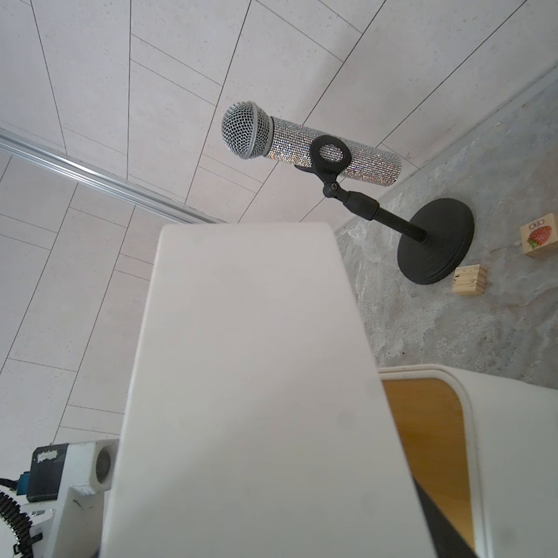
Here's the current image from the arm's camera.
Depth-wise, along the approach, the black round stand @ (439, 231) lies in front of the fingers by 0.354 m.
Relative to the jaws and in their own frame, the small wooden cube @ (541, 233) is 0.249 m to the right, 0.003 m up and 0.237 m forward.
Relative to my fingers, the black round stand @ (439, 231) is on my right.
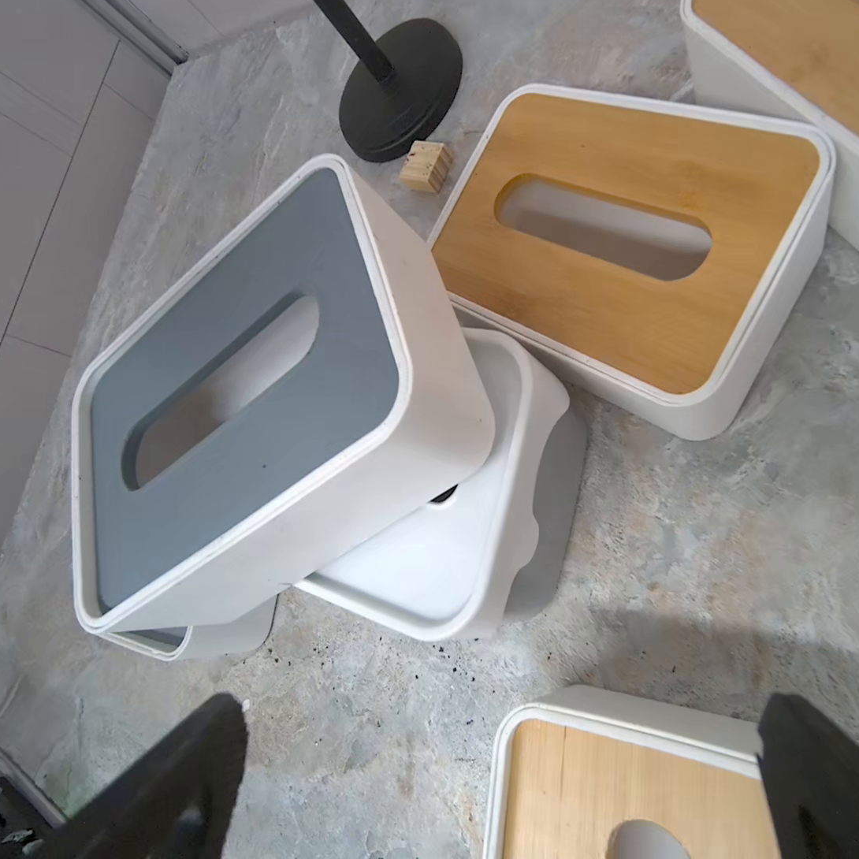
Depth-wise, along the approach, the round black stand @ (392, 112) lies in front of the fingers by 0.419 m.
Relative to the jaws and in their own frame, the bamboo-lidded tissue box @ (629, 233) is 0.062 m to the right, 0.045 m up and 0.217 m forward.
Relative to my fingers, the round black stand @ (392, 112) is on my left.
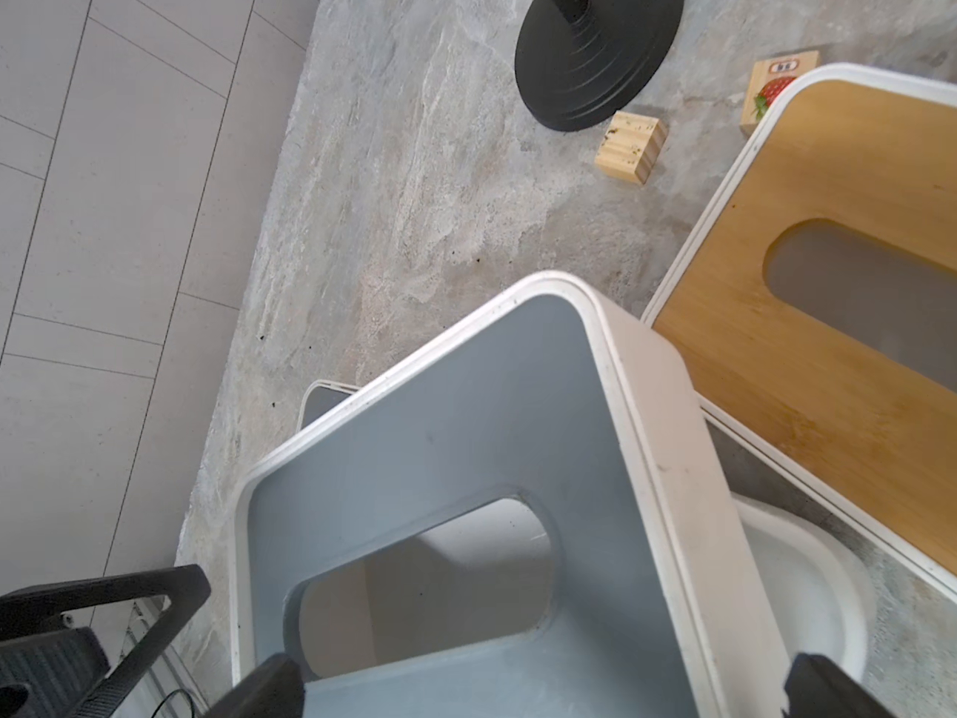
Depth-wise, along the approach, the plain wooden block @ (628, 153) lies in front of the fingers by 0.247 m.
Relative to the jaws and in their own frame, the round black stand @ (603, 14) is 0.033 m to the right, 0.145 m up and 0.309 m forward.
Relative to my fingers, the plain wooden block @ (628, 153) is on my right.
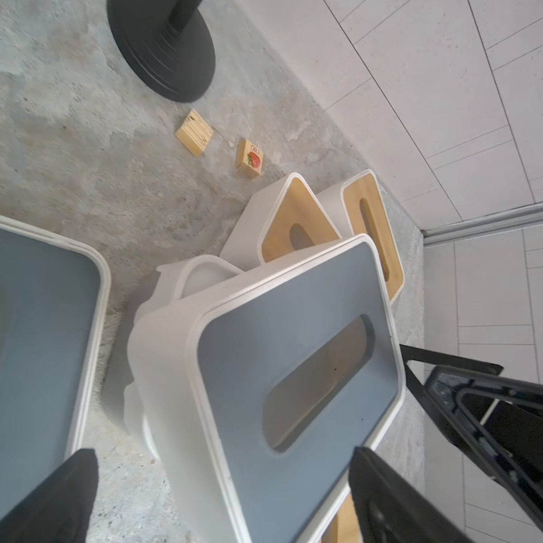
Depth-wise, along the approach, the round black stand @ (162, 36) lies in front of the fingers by 0.293 m.
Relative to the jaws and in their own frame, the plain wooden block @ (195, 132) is 0.031 m to the left, 0.079 m up and 0.269 m forward.
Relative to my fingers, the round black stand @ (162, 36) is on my left.
